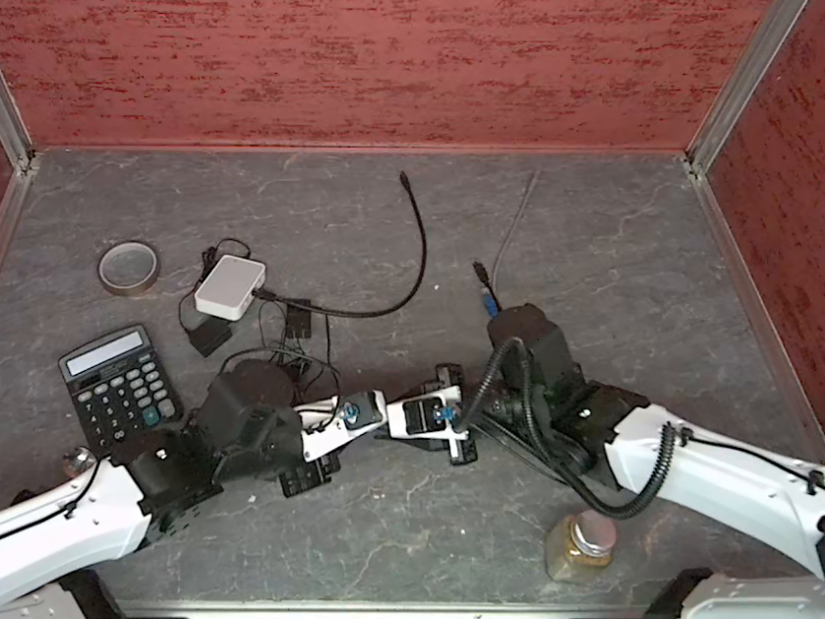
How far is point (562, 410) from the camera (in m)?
0.67
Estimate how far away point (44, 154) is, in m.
1.25
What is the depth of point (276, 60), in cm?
112.7
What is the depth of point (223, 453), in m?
0.60
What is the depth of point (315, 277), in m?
1.08
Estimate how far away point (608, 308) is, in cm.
104.4
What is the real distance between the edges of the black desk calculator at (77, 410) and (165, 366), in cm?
12.0
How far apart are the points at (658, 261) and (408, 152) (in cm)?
44.4
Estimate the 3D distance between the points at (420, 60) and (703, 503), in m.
0.76
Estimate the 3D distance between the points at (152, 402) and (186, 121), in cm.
50.8
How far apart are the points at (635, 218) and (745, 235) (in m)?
0.19
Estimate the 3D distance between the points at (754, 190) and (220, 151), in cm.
88.4
